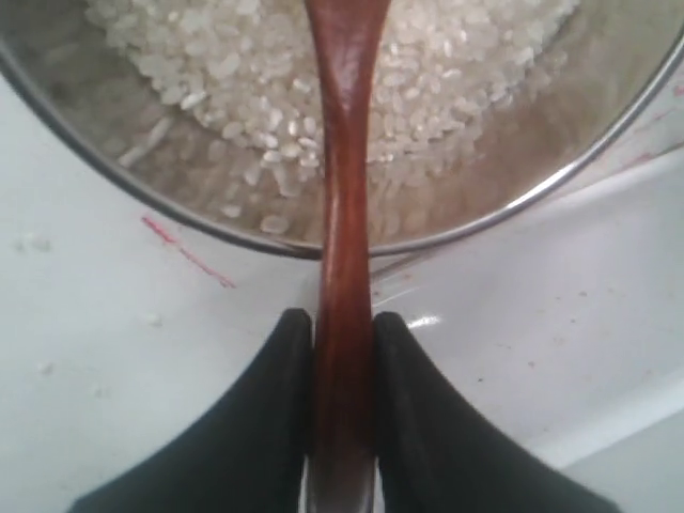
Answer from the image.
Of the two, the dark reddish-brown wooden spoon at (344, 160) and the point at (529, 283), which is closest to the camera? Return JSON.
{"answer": "dark reddish-brown wooden spoon at (344, 160)"}
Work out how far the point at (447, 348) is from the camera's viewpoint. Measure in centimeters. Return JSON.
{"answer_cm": 23.5}
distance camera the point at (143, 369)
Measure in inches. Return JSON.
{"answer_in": 7.4}
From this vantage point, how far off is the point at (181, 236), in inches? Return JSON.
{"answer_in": 6.6}
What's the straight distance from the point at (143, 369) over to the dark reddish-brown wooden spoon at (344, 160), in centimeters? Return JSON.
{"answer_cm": 13.1}
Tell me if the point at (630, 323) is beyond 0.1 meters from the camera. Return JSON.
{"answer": true}
